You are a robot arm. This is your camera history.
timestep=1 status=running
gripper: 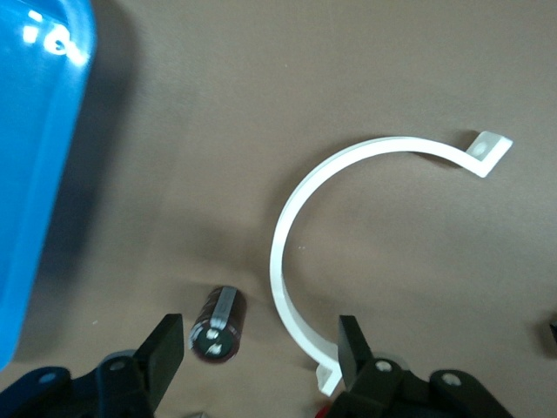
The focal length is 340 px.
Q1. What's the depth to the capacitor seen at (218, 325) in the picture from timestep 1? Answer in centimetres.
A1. Close to 19.4 centimetres.

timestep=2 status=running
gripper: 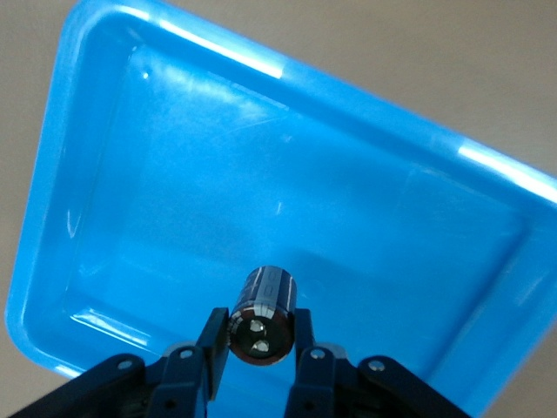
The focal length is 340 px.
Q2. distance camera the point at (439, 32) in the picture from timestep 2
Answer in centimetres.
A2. 19.6 centimetres, roughly.

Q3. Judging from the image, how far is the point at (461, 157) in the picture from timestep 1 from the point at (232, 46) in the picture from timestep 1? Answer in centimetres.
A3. 15.0 centimetres or so.

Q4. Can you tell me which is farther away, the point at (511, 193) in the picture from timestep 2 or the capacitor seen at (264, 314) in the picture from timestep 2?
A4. Probably the point at (511, 193) in the picture from timestep 2.

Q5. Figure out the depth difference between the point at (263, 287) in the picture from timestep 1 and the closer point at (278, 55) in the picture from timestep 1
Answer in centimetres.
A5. Approximately 3.3 centimetres.

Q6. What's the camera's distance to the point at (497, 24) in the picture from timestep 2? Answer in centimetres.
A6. Its depth is about 19.3 centimetres.

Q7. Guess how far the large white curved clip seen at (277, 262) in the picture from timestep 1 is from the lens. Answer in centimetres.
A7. It's about 20.7 centimetres away.

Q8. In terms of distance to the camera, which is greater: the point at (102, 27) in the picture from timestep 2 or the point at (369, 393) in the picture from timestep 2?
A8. Looks like the point at (102, 27) in the picture from timestep 2.

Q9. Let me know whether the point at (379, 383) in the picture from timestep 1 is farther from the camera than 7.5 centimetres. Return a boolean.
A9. true

